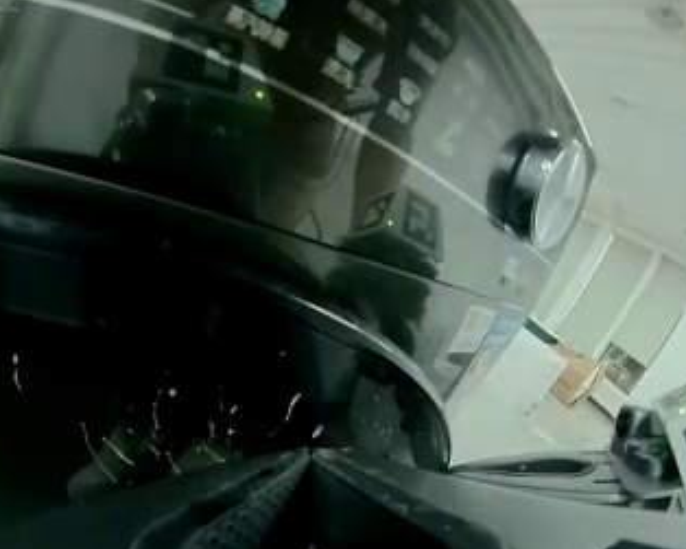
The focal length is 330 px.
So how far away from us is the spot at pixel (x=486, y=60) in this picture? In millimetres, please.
123 millimetres
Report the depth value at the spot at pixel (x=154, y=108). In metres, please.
0.07 metres
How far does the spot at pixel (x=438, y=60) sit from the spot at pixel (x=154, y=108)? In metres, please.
0.10 metres
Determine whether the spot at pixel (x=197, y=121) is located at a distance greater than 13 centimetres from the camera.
no
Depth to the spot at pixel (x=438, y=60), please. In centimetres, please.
11 centimetres
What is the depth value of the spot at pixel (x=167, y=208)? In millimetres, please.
88 millimetres
